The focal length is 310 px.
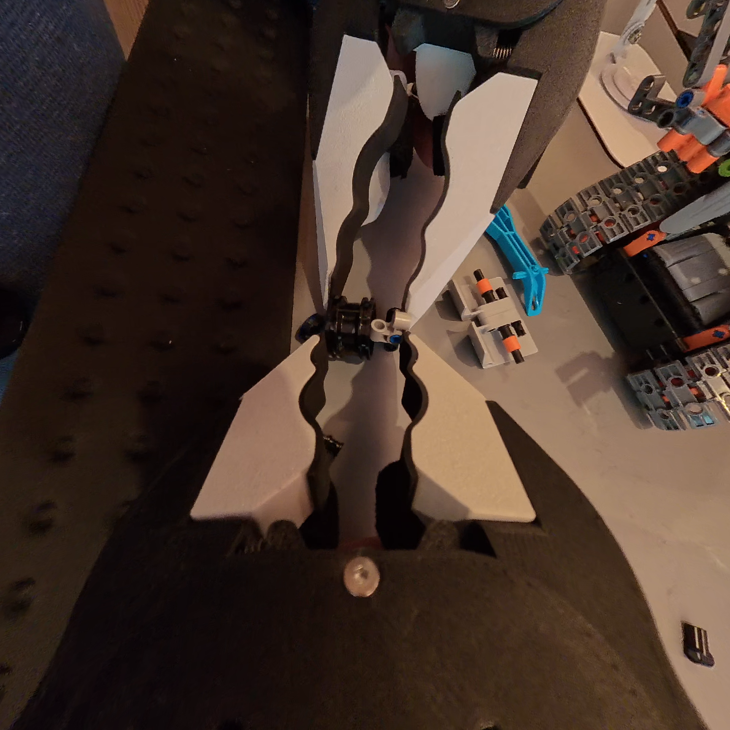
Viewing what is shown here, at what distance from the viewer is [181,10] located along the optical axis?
0.615ft

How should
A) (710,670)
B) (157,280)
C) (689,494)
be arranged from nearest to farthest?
(157,280)
(710,670)
(689,494)

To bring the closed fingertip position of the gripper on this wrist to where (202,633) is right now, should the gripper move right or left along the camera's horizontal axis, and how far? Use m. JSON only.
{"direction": "left", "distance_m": 0.024}

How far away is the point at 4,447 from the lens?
103mm

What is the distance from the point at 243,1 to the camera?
8.04 inches

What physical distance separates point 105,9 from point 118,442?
8.15 inches

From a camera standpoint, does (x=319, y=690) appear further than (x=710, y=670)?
No

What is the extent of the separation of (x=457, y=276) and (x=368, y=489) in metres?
0.14

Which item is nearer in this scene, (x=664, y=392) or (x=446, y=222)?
(x=446, y=222)

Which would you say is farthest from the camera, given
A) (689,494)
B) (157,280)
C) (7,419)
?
(689,494)

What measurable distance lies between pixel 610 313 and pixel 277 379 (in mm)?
230

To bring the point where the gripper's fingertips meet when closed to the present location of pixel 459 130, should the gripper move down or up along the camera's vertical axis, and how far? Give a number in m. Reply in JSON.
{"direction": "up", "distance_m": 0.070}

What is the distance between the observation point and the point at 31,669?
89 mm

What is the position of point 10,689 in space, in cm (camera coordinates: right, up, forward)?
(-10.0, -9.2, 8.7)

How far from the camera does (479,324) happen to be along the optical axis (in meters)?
0.19

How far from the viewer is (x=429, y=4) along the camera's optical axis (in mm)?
100

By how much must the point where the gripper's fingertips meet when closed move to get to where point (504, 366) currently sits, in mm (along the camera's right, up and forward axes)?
(85, -16, 35)

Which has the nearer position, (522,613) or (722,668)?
(522,613)

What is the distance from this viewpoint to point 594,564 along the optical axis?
2.16 inches

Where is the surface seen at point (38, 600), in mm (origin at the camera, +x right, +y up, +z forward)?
(-100, -72, 94)

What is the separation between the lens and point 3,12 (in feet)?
0.33

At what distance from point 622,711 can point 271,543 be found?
2.11 inches

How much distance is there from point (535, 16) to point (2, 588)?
23.9cm

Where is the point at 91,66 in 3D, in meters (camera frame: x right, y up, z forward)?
(-0.124, 0.135, 0.139)

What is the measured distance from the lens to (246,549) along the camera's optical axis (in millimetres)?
60

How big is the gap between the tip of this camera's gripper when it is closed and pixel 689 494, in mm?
223

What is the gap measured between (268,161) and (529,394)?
7.91 inches
